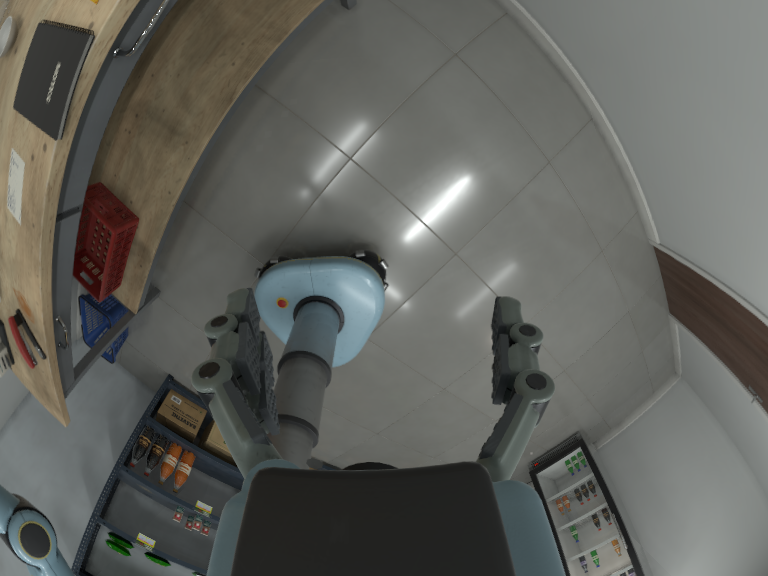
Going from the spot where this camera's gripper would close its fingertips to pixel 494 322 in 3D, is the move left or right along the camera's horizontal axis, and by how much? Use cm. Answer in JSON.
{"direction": "right", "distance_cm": 5.6}

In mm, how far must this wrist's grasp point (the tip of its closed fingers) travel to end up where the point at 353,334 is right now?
1003

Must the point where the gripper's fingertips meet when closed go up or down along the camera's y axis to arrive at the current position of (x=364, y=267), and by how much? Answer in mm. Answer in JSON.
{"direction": "up", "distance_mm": 87}

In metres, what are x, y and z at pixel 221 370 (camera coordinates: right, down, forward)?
(-0.051, 0.026, 0.081)

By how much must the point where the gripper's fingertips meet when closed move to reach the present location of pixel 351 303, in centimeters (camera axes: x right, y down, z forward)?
(-11.4, 4.1, 91.7)

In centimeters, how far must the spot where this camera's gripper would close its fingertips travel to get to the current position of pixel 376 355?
141.5

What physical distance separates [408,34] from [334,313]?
1.107 metres

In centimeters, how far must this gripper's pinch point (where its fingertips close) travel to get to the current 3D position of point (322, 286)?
90.7

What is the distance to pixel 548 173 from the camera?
109.2 cm

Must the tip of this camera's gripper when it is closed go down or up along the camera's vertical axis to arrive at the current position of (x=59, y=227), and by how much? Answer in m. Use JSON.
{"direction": "up", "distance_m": 0.140}

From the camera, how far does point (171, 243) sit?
117.7 cm

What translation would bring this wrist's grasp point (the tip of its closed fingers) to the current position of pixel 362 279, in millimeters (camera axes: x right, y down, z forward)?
(-71, -45, 875)

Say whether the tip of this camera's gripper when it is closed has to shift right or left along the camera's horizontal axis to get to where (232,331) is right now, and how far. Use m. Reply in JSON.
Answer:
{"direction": "left", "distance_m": 0.054}

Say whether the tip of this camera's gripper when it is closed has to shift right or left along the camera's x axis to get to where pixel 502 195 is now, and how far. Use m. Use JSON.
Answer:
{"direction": "right", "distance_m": 0.506}

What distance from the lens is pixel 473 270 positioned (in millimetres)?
1306

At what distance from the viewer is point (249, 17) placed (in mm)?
583

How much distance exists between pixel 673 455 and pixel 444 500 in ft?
11.213

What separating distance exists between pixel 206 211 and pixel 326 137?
2.056 ft

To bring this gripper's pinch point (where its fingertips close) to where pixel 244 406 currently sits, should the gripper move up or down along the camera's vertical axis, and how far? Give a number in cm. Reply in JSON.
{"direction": "down", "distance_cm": 1.7}

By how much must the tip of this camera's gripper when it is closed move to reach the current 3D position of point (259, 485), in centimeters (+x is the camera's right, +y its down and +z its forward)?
(-1.2, 0.9, -11.6)
